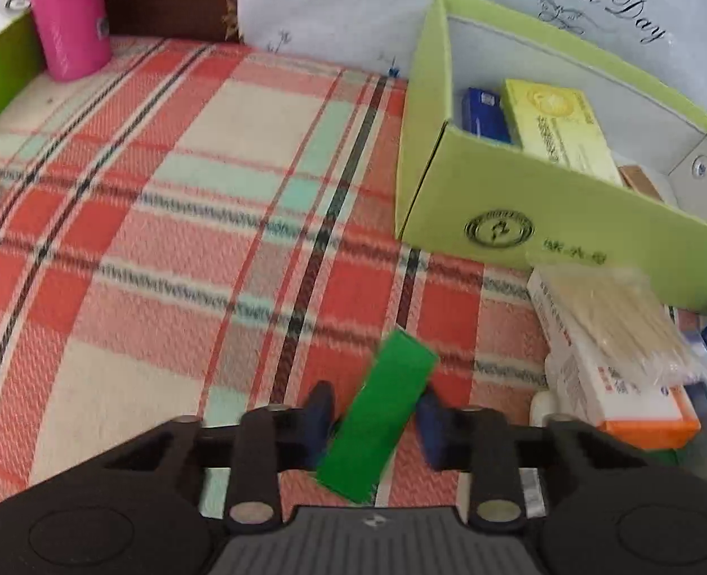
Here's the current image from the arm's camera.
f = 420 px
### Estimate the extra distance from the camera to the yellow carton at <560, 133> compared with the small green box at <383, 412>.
10.5 cm.

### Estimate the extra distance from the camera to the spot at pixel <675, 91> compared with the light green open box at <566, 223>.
5.2 cm.

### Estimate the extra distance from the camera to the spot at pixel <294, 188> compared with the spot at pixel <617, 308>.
5.8 cm.

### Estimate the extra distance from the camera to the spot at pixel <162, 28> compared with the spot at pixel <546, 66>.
4.7 cm.

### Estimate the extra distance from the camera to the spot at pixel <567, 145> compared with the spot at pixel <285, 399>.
4.6 cm.

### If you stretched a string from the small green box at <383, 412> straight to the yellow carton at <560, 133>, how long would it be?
21.7 cm.

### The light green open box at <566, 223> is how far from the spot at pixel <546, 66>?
15.3 cm.

